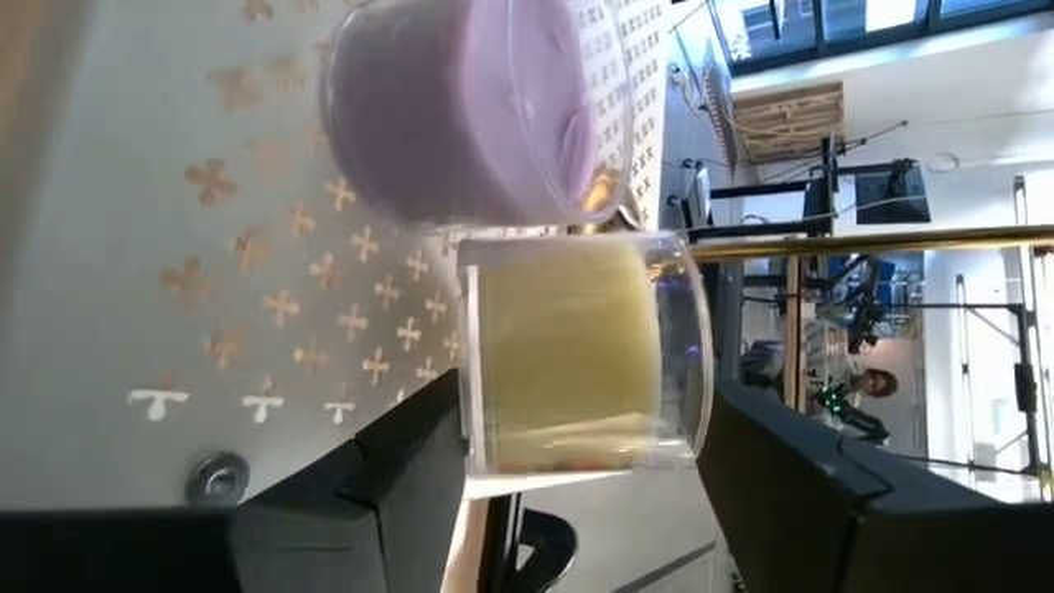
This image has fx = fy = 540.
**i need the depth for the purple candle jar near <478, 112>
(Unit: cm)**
About 8.9 cm

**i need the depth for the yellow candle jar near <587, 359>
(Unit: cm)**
About 9.2 cm

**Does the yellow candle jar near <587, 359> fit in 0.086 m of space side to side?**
Yes

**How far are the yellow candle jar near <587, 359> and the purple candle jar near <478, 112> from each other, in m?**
About 0.046 m

